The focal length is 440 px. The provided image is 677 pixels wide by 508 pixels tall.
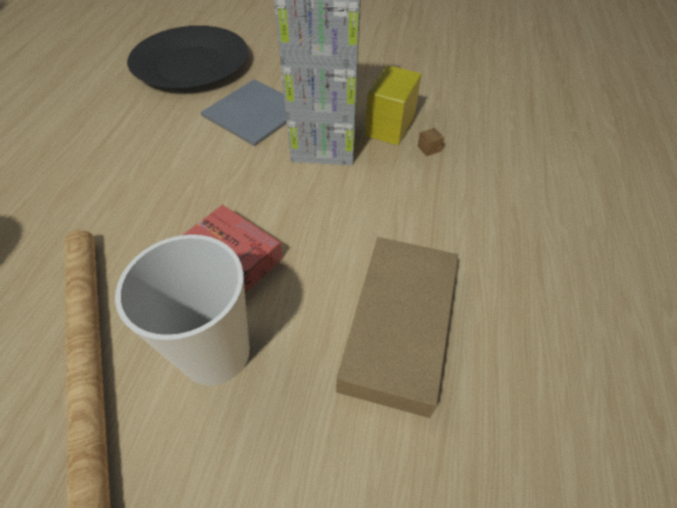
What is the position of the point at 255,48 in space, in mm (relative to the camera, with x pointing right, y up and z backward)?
(-128, 316, -680)

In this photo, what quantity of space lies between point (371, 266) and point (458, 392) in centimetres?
12.7

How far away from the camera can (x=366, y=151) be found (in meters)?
0.536

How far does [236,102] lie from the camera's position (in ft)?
1.920

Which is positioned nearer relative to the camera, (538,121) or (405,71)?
(405,71)

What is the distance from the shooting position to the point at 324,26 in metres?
0.394

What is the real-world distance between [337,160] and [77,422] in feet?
1.170

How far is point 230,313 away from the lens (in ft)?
0.929

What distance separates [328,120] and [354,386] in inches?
11.03

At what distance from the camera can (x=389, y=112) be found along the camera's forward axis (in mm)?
512

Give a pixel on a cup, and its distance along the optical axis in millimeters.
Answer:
[187, 301], 358 millimeters

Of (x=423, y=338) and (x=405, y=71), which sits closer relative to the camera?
(x=423, y=338)

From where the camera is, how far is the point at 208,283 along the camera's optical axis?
0.350 m

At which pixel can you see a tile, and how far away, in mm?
(250, 112), 571 mm

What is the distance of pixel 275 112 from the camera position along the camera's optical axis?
1.876 ft

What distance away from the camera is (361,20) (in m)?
0.735

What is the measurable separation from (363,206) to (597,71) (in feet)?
1.457

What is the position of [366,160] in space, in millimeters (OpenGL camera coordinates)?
(33, 112, -527)

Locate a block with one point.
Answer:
(391,104)

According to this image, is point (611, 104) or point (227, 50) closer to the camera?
point (611, 104)

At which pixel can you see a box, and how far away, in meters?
[400,328], 0.359 meters
